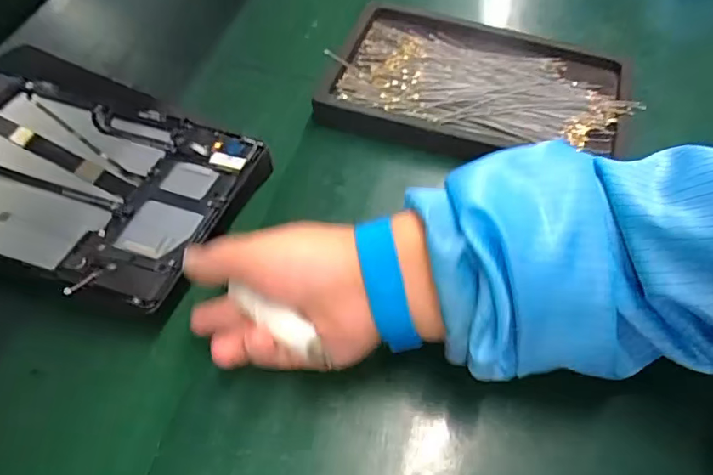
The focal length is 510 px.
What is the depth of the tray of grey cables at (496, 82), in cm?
43.4
